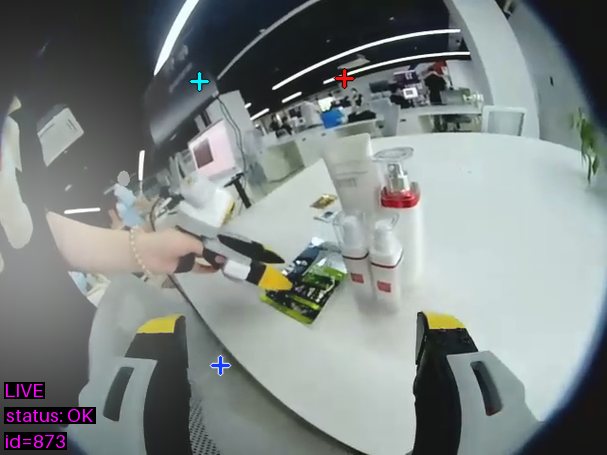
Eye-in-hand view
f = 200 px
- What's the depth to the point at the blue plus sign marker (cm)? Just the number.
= 22.6
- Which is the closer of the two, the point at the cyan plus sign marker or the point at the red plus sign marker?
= point at the cyan plus sign marker
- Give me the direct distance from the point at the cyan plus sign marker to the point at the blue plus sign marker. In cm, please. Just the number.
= 81.2
